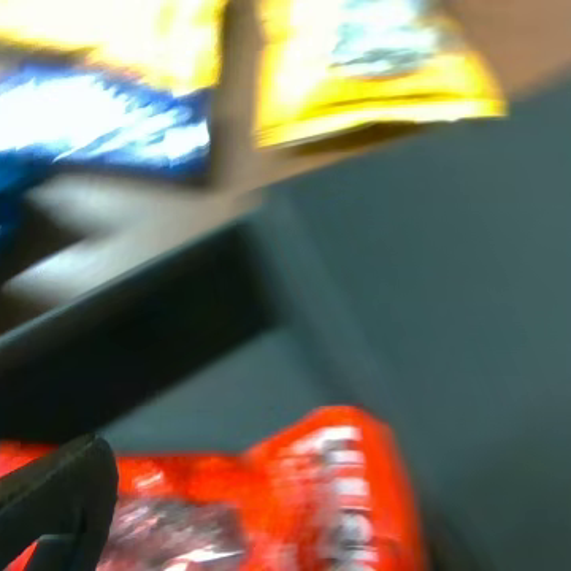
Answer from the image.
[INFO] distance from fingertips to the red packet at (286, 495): 11 cm
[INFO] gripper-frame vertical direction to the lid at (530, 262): down
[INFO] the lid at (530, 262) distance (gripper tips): 21 cm
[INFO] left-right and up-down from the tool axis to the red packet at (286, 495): left: 3 cm, down: 8 cm
